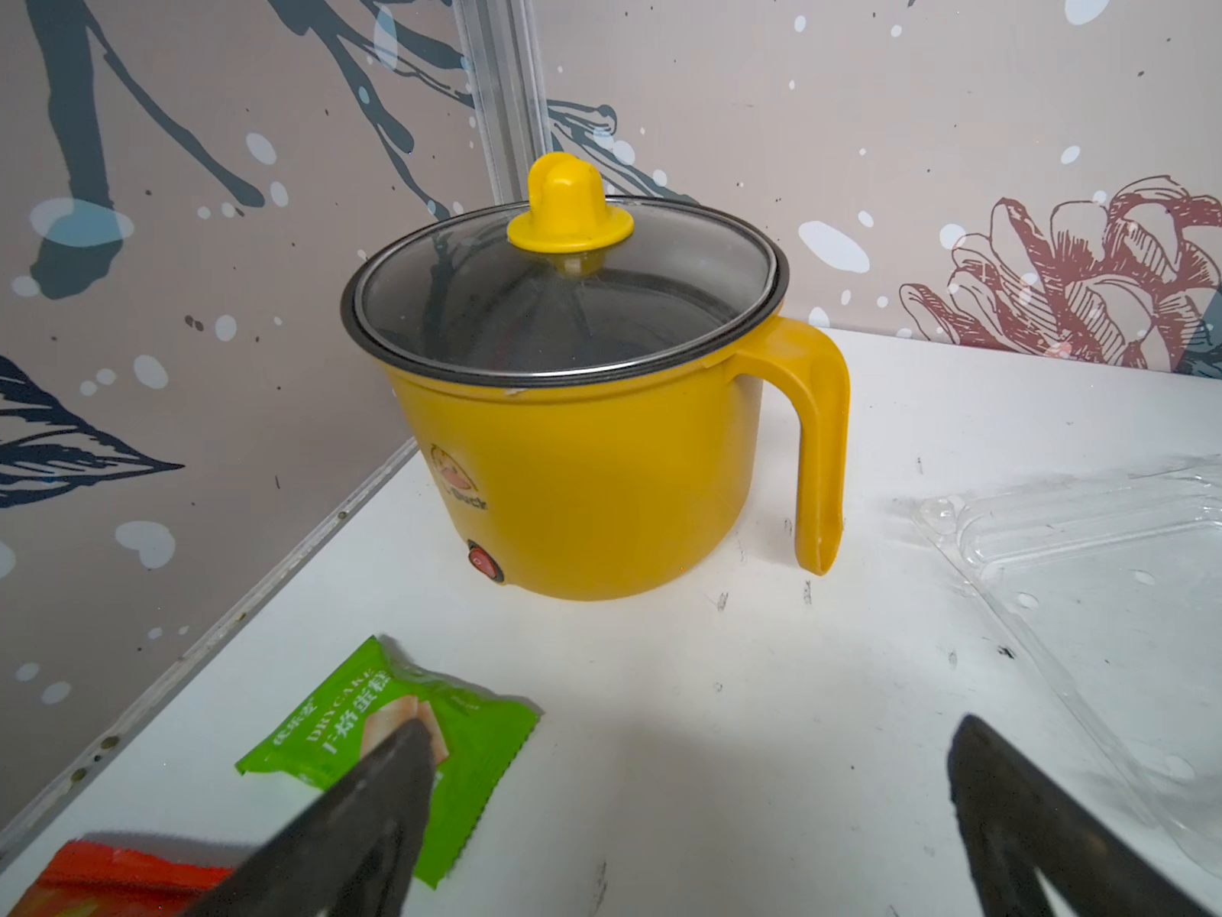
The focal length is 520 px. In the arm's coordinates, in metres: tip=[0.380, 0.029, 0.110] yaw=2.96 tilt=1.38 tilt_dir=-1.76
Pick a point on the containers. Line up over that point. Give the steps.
Containers: pixel (1187, 620)
Going straight down, the gripper lands at: (685, 904)
Offset right in the picture ~ 0.222 m
Offset up in the picture ~ 0.090 m
Picture right, in the arm's axes = (cos(yaw), sin(yaw)) = (cos(2.96), sin(2.96)) = (-0.984, 0.181)
Picture up, in the arm's axes = (-sin(yaw), cos(yaw)) = (-0.181, -0.984)
Move = offset right * picture right + offset up * picture up = 0.222 * (-0.984, 0.181) + 0.090 * (-0.181, -0.984) = (-0.235, -0.048) m
New position = tip + move = (0.380, 0.029) + (-0.235, -0.048) = (0.145, -0.019) m
Distance to move = sqrt((-0.235)**2 + (-0.048)**2) = 0.240 m
Lined up to begin with (within 0.02 m)? 0.240 >= 0.02, so no
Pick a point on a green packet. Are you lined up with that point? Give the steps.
Green packet: pixel (470, 750)
Going straight down, the gripper lands at: (685, 904)
Offset right in the picture ~ -0.076 m
Offset up in the picture ~ 0.038 m
Picture right, in the arm's axes = (cos(yaw), sin(yaw)) = (cos(2.96), sin(2.96)) = (-0.984, 0.181)
Picture up, in the arm's axes = (-sin(yaw), cos(yaw)) = (-0.181, -0.984)
Move = offset right * picture right + offset up * picture up = -0.076 * (-0.984, 0.181) + 0.038 * (-0.181, -0.984) = (0.068, -0.051) m
New position = tip + move = (0.380, 0.029) + (0.068, -0.051) = (0.448, -0.022) m
Distance to move = sqrt(0.068**2 + (-0.051)**2) = 0.085 m
Lined up (within 0.02 m)? 0.085 >= 0.02, so no
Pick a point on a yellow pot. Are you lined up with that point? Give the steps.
Yellow pot: pixel (593, 476)
Going straight down, the gripper lands at: (685, 904)
Offset right in the picture ~ -0.032 m
Offset up in the picture ~ 0.090 m
Picture right, in the arm's axes = (cos(yaw), sin(yaw)) = (cos(2.96), sin(2.96)) = (-0.984, 0.181)
Picture up, in the arm's axes = (-sin(yaw), cos(yaw)) = (-0.181, -0.984)
Move = offset right * picture right + offset up * picture up = -0.032 * (-0.984, 0.181) + 0.090 * (-0.181, -0.984) = (0.015, -0.094) m
New position = tip + move = (0.380, 0.029) + (0.015, -0.094) = (0.395, -0.065) m
Distance to move = sqrt(0.015**2 + (-0.094)**2) = 0.095 m
Lined up (within 0.02 m)? 0.095 >= 0.02, so no
